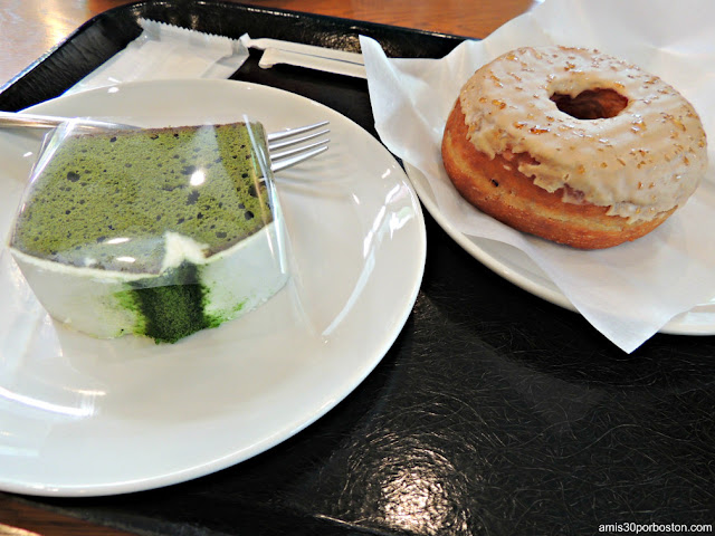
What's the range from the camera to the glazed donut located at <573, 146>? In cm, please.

Around 25.0 centimeters

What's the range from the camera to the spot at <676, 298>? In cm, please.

Around 25.4 centimeters

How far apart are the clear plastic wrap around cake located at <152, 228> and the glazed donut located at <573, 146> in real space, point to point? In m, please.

Around 0.143 meters

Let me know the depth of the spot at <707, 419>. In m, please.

Around 0.232 meters

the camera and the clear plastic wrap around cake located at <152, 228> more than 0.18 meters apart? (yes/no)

Yes

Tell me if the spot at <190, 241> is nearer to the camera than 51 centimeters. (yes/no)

Yes

